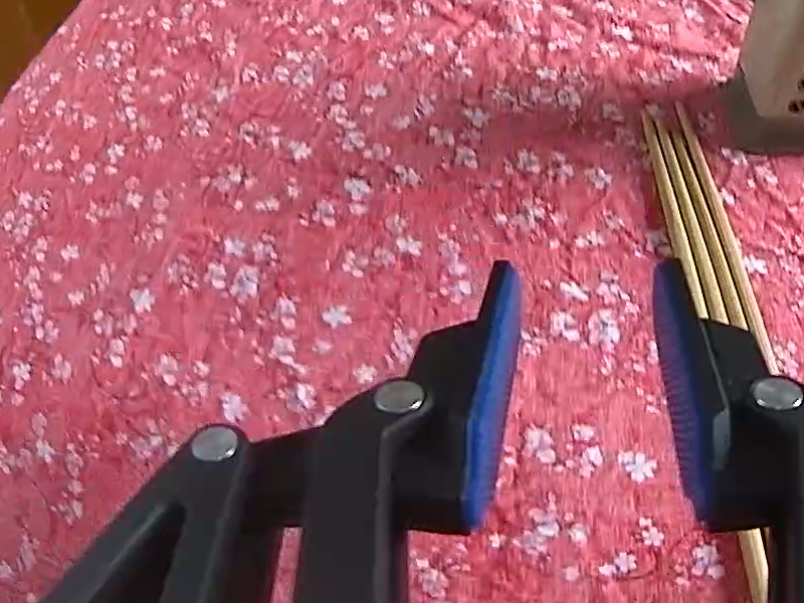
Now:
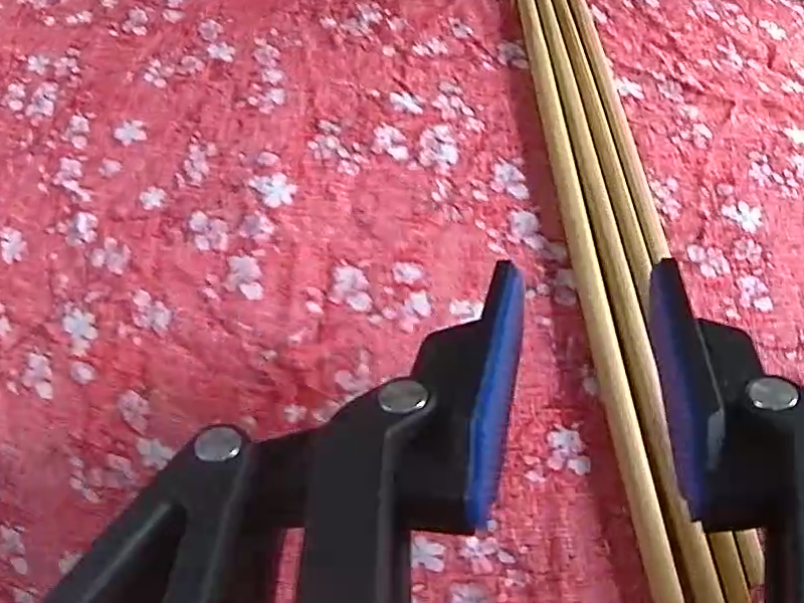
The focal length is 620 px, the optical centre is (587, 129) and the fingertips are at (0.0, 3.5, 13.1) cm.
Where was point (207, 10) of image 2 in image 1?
[389, 205]
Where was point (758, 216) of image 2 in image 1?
out of view
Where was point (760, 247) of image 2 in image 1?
out of view
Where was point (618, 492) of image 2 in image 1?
[744, 589]
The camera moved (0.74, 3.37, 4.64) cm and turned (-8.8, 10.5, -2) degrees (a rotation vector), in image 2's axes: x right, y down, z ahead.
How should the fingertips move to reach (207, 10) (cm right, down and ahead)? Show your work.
Match in image 1: (389, 205)
Lens distortion: too large to triangulate
Depth ~ 19.2 cm
Right of the camera ~ -13.9 cm
Down from the camera ~ -4.4 cm
Offset = (right, down, depth) - fingertips = (-13.9, -4.4, 19.2) - (0.0, 3.5, 13.1) = (-13.9, -7.9, 6.1) cm
Between the fingers? no
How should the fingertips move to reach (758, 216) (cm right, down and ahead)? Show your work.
Match in image 1: out of view, so can't triangulate
Depth ~ 19.9 cm
Right of the camera ~ 5.7 cm
Down from the camera ~ 2.9 cm
Offset = (right, down, depth) - fingertips = (5.7, 2.9, 19.9) - (0.0, 3.5, 13.1) = (5.7, -0.6, 6.8) cm
Between the fingers? no
